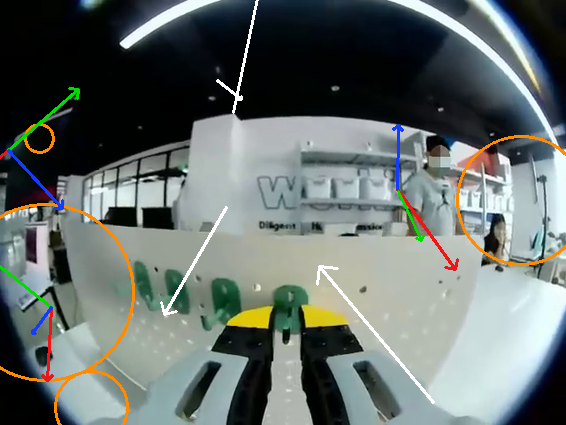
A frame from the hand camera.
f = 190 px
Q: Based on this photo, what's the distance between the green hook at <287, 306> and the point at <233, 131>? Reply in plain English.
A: Straight-line distance, the green hook at <287, 306> to the point at <233, 131>: 2.8m.
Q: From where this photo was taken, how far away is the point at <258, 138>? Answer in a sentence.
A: Measured from the camera, the point at <258, 138> is 2.6m away.
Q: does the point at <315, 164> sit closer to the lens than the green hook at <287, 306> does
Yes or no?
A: no
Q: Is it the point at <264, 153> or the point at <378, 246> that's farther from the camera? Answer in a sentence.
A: Measured from the camera, the farther of the point at <264, 153> and the point at <378, 246> is the point at <264, 153>.
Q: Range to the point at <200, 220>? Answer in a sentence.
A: Along the camera's viewing axis, the point at <200, 220> is 2.5m out.
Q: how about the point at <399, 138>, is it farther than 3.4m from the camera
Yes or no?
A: no
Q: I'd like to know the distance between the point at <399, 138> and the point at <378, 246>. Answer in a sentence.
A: As the crow flies, the point at <399, 138> to the point at <378, 246> is 3.1m.
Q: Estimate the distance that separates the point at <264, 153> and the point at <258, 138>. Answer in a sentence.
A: Taking depth into account, the point at <264, 153> and the point at <258, 138> are 0.3m apart.
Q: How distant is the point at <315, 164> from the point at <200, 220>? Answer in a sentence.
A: The segment joining the point at <200, 220> and the point at <315, 164> has a length of 1.8m.
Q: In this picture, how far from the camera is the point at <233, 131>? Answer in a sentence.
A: The z-distance from the camera to the point at <233, 131> is 2.4m.
